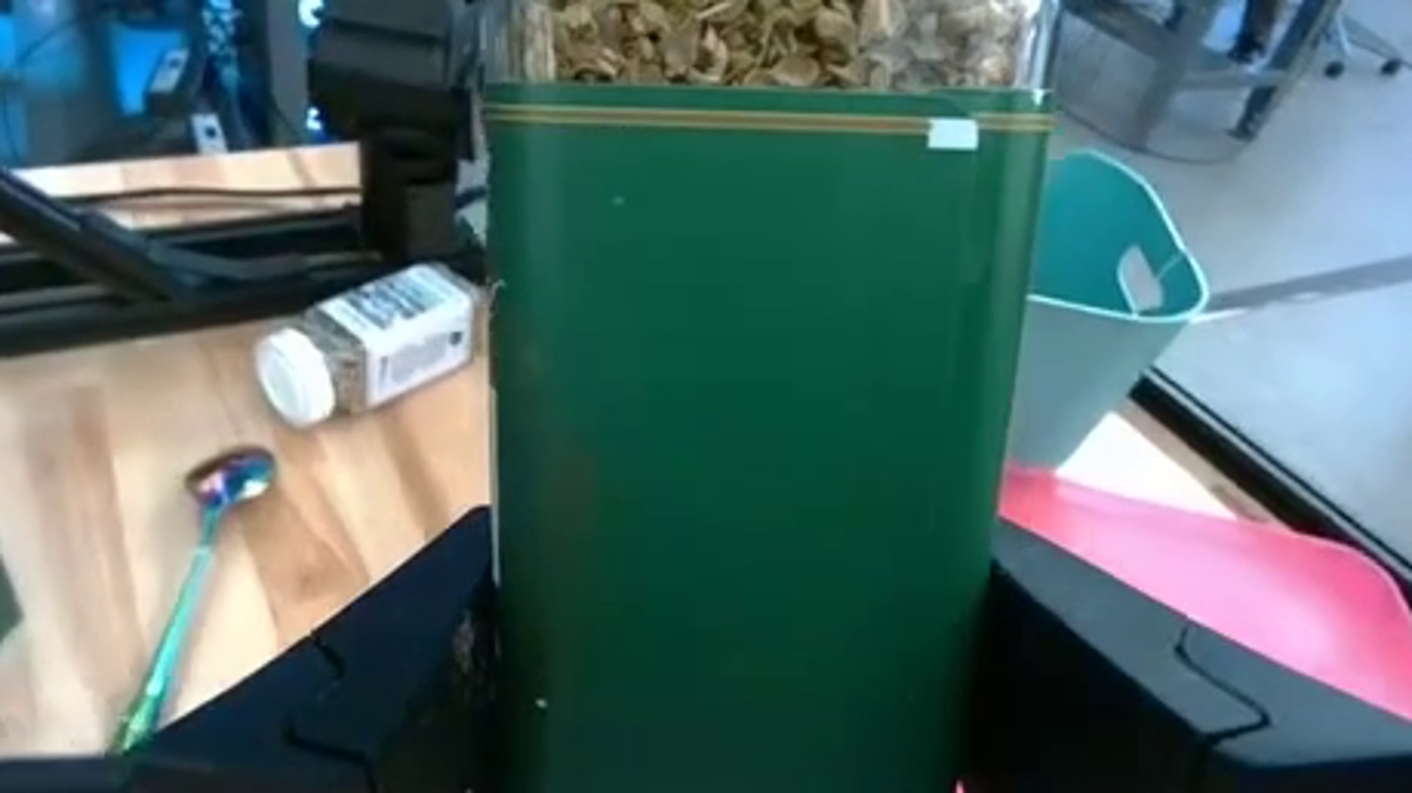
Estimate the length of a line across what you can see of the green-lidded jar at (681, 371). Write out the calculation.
Actual span ≈ 4.0 cm
Endpoints: (493, 371), (1010, 371)
Span in the image = 1010 − 493 = 517 px
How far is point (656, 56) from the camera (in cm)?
7.1
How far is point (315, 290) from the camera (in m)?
0.54
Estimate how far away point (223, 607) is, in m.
0.39
